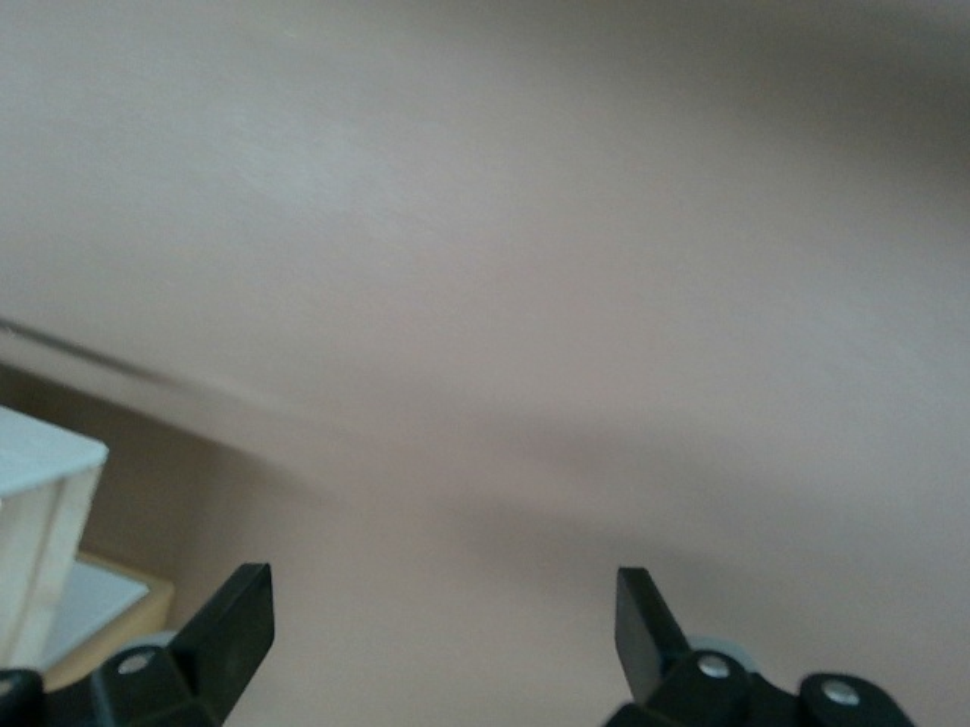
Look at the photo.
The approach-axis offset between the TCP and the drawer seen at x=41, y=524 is 13.2 centimetres.
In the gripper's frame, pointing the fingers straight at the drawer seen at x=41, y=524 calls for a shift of 21.7 centimetres left and 3.7 centimetres down.
